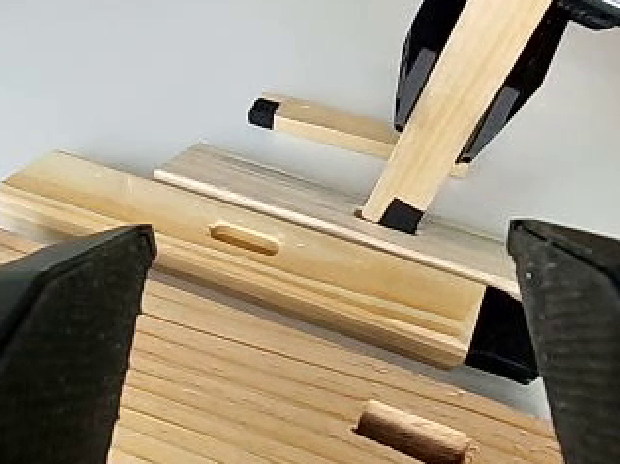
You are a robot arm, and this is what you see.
Seen from the camera, of the short pale wooden crossbar seen at (475, 65) and the surface at (170, 162) the further one is the surface at (170, 162).
The camera sees the surface at (449, 109) at a depth of 224 millimeters.
Measured from the camera, the surface at (60, 4) is 432 millimeters away.
From the viewpoint of this photo, the surface at (150, 22) is 432 millimeters away.
Between the short pale wooden crossbar seen at (475, 65) and the surface at (150, 22), the distance is 299 millimeters.
The vector from the surface at (201, 331) to the surface at (449, 109) has a length of 124 millimeters.
